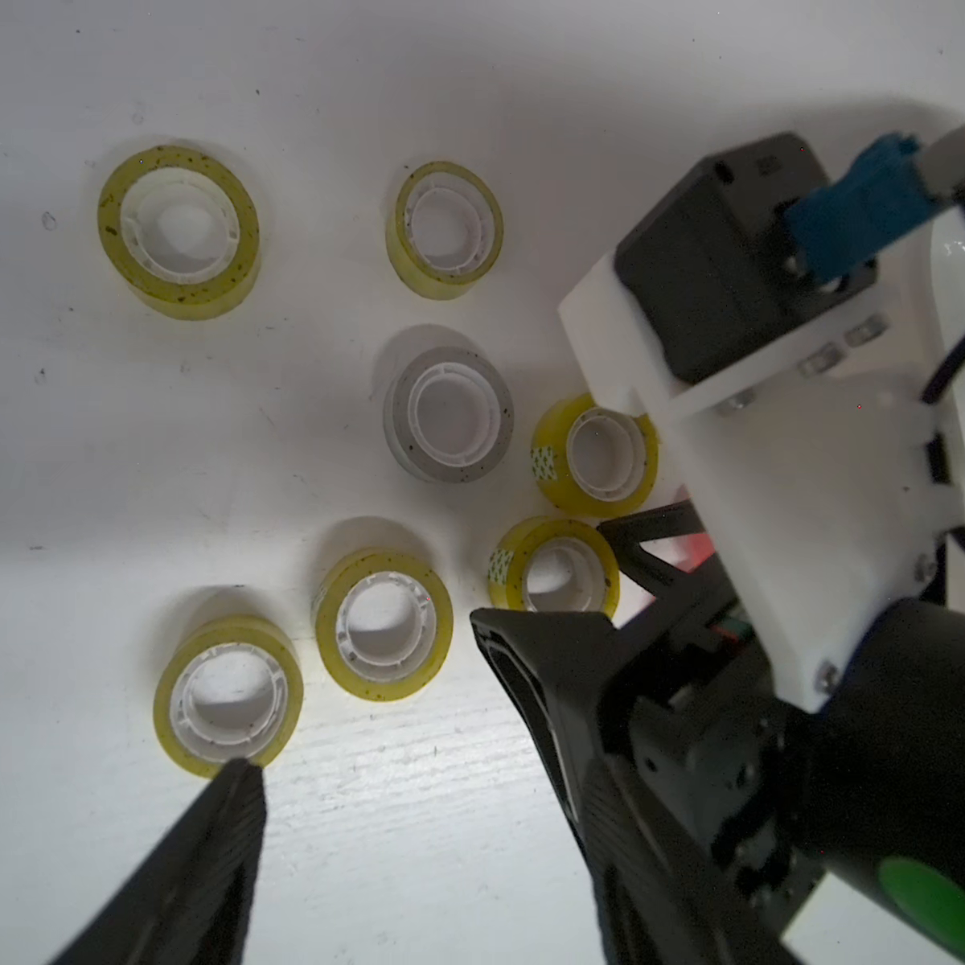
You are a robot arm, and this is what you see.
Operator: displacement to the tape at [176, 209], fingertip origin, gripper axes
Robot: Left 8.8 cm; up 8.0 cm; forward 14.5 cm.
